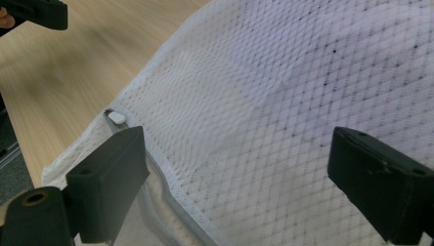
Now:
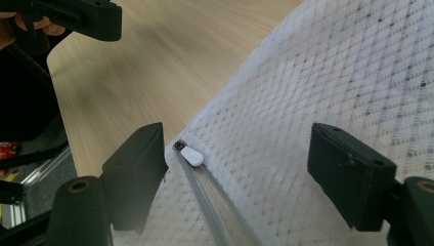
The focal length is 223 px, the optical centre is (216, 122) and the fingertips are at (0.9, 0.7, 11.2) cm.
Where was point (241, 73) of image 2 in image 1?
[155, 58]
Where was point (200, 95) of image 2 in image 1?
[127, 77]
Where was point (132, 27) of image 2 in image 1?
[77, 26]
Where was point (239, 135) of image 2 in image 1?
[151, 102]
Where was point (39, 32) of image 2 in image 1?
out of view
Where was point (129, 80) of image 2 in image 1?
[71, 69]
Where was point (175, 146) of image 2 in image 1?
[105, 113]
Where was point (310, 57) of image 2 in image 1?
[200, 47]
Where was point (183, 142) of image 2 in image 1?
[111, 110]
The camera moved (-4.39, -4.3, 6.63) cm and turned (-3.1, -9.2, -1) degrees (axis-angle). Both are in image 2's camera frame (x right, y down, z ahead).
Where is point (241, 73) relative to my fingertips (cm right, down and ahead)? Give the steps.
Same point in image 1: (155, 58)
Lens distortion: small
Corrected for the turn = (155, 58) rotated by (3.1, 9.2, 1) degrees = (193, 46)
Shift in x = 193 - 241 = -48 px
Pixels from centre = 193 - 216 = -23 px
Depth = (focal length * move right - pixels from centre * move ahead) / shift = (223 * (-4.39) - (-23) * 6.63) / (-48) = (-978.97 - (-152.49)) / (-48) = -826.48 / (-48) = 17.2 cm
Right of the camera = (x - centre x) * depth / focal length = (241 - 216) * 17.2 / 223 = 1.9 cm
Down from the camera = (y - centre y) * depth / focal length = (73 - 122) * 17.2 / 223 = -3.8 cm
From the fingertips = (right, down, depth) - fingertips = (1.9, -3.8, 17.2) - (0.9, 0.7, 11.2) = (1.0, -4.5, 6.0) cm
Would closing now pinch that exact spot? no
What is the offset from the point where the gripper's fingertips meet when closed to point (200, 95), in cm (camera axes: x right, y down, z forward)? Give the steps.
Same point in image 1: (127, 77)
Lens distortion: small
Corrected for the turn = (127, 77) rotated by (3.1, 9.2, 1) degrees = (166, 66)
Shift in x = 166 - 200 = -34 px
Pixels from centre = 166 - 216 = -50 px
Depth = (focal length * move right - pixels from centre * move ahead) / shift = (223 * (-4.39) - (-50) * 6.63) / (-34) = (-978.97 - (-331.5)) / (-34) = -647.47 / (-34) = 19.0 cm
Right of the camera = (x - centre x) * depth / focal length = (200 - 216) * 19.0 / 223 = -1.4 cm
Down from the camera = (y - centre y) * depth / focal length = (95 - 122) * 19.0 / 223 = -2.3 cm
From the fingertips = (right, down, depth) - fingertips = (-1.4, -2.3, 19.0) - (0.9, 0.7, 11.2) = (-2.3, -3.0, 7.8) cm
Would closing now pinch that exact spot? no
